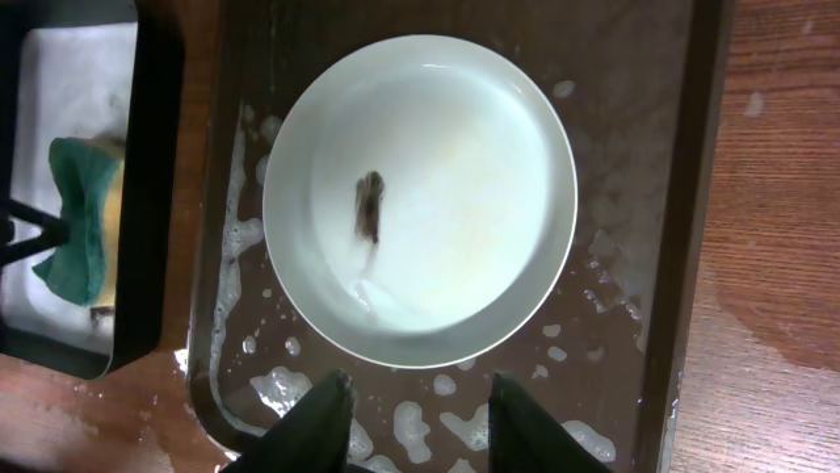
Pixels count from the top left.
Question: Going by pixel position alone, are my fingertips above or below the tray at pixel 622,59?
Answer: below

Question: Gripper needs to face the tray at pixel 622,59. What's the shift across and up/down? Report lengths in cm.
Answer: right: 10.9 cm, then up: 6.2 cm

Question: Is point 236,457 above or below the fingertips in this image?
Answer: below

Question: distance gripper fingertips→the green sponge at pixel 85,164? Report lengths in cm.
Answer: 34.7 cm

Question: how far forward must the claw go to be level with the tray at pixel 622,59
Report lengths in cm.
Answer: 17.4 cm

